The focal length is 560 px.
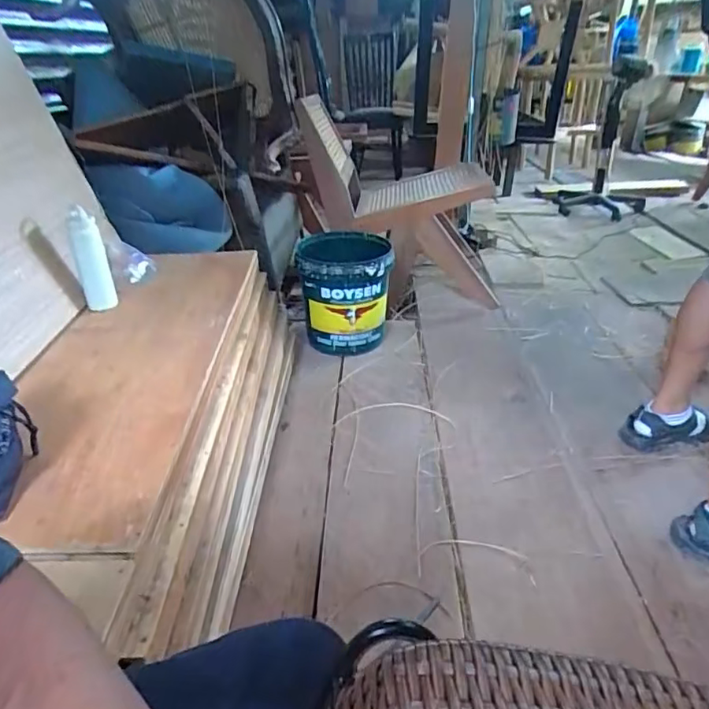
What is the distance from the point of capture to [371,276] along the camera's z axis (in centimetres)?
163.5

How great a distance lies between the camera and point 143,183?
63.60 inches

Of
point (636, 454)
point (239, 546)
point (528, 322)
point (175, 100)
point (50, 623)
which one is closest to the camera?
point (50, 623)

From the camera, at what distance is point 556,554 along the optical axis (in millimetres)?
1071

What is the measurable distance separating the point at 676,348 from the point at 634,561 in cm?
48.3

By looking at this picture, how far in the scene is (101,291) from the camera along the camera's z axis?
1303 millimetres

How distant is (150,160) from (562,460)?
4.530 ft

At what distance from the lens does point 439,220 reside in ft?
6.255

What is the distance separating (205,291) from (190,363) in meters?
0.303

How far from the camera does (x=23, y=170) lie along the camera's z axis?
51.57 inches

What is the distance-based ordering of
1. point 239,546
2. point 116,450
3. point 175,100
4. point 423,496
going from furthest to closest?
1. point 175,100
2. point 423,496
3. point 239,546
4. point 116,450

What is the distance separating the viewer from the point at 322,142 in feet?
6.133

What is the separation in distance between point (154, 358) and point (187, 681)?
2.649 ft

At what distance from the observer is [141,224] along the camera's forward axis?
164.6cm

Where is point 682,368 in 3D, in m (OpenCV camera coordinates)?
(0.741, 0.031, 1.256)

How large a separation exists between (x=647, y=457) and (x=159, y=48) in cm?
175.3

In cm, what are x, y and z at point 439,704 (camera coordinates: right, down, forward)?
(4.7, 19.1, 30.3)

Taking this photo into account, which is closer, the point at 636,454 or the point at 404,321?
the point at 636,454

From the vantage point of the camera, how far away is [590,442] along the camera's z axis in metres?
1.343

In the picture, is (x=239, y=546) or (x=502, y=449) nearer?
(x=239, y=546)

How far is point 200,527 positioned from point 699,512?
919 millimetres

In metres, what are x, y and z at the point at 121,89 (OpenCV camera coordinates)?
(-0.746, -0.850, 1.783)

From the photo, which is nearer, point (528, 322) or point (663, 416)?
point (663, 416)
